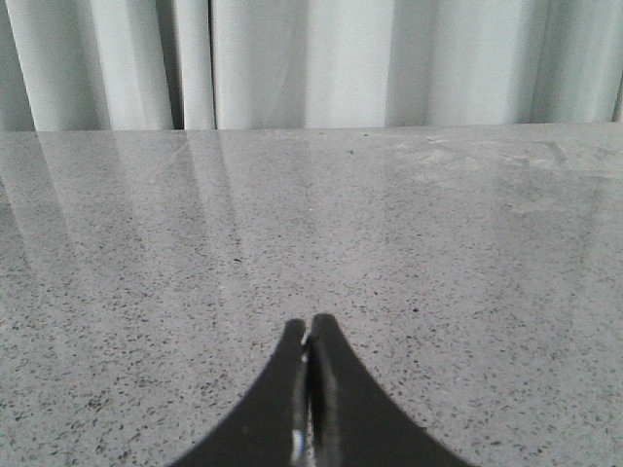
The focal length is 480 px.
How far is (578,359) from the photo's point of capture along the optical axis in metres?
0.232

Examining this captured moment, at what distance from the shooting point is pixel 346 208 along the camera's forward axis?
0.406 metres

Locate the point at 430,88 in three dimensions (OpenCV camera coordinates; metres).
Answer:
(0.165, -0.181, 0.648)

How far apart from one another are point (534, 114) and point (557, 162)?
0.204 m

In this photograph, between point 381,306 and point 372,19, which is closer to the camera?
point 381,306

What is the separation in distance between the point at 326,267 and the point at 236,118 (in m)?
0.392

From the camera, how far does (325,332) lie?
104 millimetres

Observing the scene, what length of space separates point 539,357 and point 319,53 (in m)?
0.489

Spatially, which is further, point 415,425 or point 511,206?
point 511,206

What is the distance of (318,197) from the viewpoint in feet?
1.404

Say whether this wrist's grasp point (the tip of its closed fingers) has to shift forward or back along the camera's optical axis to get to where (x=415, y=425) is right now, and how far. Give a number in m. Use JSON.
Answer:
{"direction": "back", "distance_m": 0.045}

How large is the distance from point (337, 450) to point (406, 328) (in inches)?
7.89

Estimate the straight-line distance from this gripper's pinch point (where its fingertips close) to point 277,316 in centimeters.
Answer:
15.6

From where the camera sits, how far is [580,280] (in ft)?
0.965

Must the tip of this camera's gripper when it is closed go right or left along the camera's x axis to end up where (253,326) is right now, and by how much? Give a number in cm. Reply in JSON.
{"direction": "left", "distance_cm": 3.3}

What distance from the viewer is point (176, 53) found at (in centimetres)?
63.2

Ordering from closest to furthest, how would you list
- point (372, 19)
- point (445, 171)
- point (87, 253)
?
point (87, 253), point (445, 171), point (372, 19)

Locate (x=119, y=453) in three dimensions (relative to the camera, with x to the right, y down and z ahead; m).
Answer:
(-0.075, 0.092, 0.192)

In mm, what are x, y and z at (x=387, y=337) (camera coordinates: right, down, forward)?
(42, 60, 251)

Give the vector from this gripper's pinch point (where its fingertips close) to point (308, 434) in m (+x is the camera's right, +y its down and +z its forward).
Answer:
(-0.003, 0.030, 0.025)

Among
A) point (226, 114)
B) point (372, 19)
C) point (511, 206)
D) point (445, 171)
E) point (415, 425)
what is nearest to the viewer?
point (415, 425)

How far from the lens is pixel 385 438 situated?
2.62 inches

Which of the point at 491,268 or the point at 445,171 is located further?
the point at 445,171

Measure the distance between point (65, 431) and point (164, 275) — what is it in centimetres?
12.3

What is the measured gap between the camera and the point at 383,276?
30.4cm

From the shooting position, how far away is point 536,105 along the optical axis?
2.166 ft

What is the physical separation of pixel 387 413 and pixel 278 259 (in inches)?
10.13
